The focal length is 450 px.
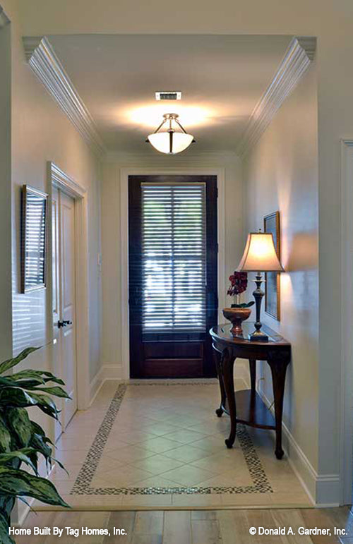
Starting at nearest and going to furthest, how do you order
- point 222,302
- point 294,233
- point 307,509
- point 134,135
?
point 307,509
point 294,233
point 134,135
point 222,302

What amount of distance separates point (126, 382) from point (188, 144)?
2806mm

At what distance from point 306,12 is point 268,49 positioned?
269 millimetres

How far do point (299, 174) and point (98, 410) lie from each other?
9.18 ft

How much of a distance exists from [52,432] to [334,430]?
1.79 m

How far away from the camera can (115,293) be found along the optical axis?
207 inches

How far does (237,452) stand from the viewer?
10.7 ft

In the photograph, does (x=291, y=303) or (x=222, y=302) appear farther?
(x=222, y=302)

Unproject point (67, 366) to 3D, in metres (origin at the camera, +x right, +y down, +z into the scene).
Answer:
(-0.93, 0.81, 3.82)

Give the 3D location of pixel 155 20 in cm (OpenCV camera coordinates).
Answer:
(-12, -141, 252)

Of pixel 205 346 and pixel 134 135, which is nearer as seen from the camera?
pixel 134 135

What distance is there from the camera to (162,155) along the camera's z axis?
204 inches

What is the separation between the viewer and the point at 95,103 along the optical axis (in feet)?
11.6

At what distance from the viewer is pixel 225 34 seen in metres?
2.51

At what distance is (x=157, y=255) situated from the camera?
5.23 metres

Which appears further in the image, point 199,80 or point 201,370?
point 201,370

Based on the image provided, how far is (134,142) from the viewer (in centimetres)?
472

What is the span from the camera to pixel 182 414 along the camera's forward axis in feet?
13.4

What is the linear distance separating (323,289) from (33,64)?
2120 mm

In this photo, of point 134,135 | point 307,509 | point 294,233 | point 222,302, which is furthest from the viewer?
point 222,302

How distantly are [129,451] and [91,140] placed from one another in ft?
9.51

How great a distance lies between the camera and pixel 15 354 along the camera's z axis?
2.36 metres

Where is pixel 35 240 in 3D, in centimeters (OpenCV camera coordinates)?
(-83, -19, 265)
